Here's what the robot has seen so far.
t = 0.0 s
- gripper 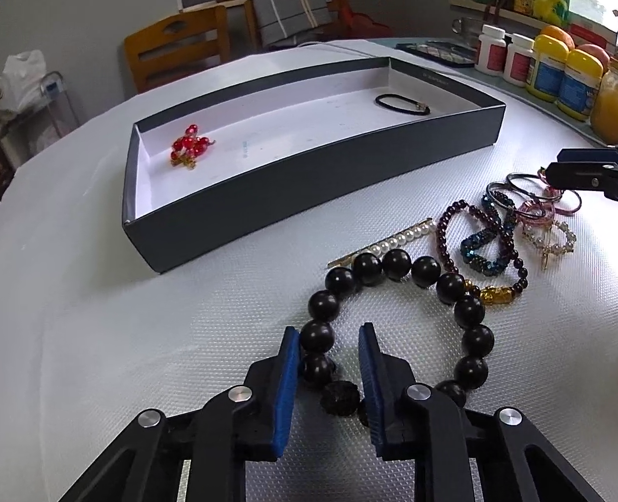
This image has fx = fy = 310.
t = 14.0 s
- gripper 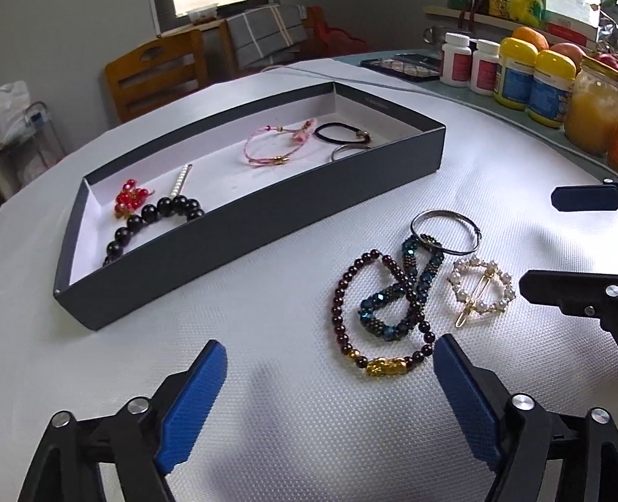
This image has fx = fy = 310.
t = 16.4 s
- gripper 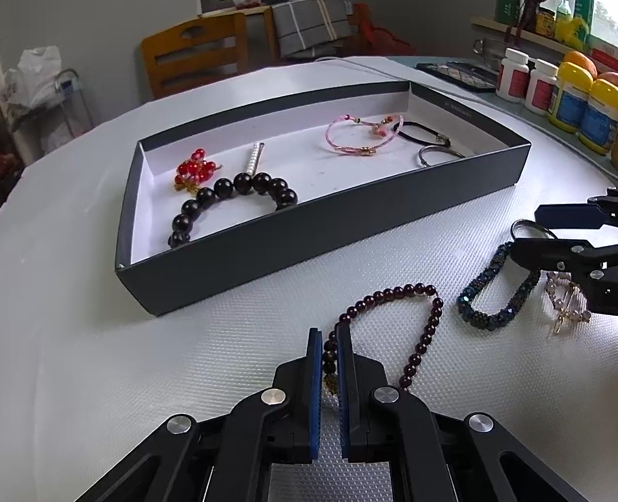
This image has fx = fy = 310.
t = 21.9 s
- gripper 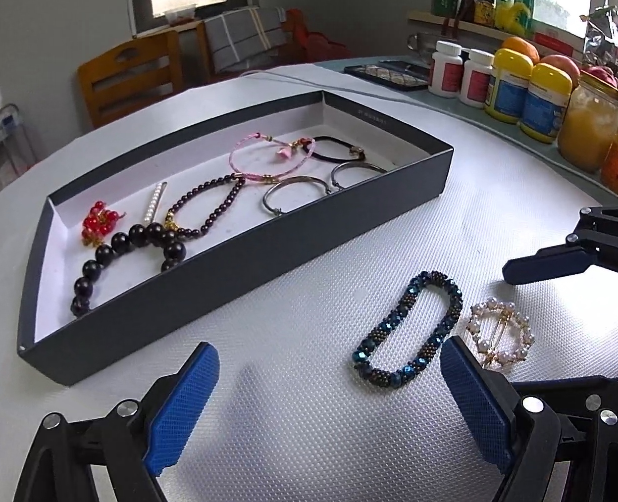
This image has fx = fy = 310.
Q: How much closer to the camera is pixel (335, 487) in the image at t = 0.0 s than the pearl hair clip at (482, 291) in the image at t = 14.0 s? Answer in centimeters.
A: 5.9 cm
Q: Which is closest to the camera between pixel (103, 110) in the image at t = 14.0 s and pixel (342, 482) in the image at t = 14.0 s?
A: pixel (342, 482) in the image at t = 14.0 s
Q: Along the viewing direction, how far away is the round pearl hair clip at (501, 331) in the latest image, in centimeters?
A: about 13.3 cm
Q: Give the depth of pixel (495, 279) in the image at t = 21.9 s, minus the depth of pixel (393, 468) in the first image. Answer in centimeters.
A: 7.0 cm
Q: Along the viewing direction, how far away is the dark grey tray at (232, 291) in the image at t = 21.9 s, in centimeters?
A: about 15.5 cm
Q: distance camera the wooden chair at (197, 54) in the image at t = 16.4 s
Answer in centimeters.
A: about 94.0 cm
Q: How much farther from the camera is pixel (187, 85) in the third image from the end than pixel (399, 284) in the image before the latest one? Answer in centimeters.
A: 87.4 cm
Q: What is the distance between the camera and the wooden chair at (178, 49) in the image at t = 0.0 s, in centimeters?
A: about 91.1 cm
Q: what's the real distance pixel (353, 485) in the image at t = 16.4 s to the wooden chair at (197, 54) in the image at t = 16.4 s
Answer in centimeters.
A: about 128.2 cm
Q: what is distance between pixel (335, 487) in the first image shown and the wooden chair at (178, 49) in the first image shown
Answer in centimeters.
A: about 130.6 cm
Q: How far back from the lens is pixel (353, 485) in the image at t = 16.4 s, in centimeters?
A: about 9.1 cm
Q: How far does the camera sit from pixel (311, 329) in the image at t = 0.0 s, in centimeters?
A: about 12.1 cm
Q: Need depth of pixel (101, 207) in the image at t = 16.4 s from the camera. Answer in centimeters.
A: about 24.0 cm
